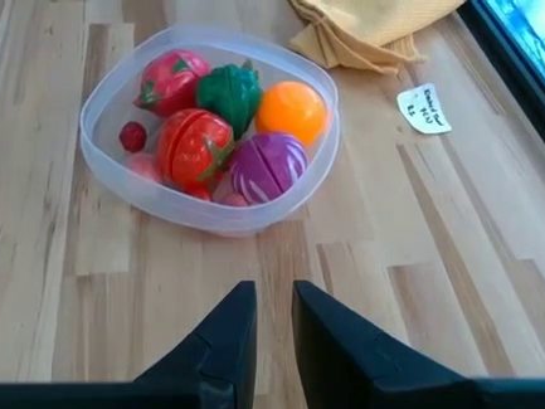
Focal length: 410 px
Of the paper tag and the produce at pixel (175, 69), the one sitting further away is the paper tag.
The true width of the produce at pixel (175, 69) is 4.4 centimeters.
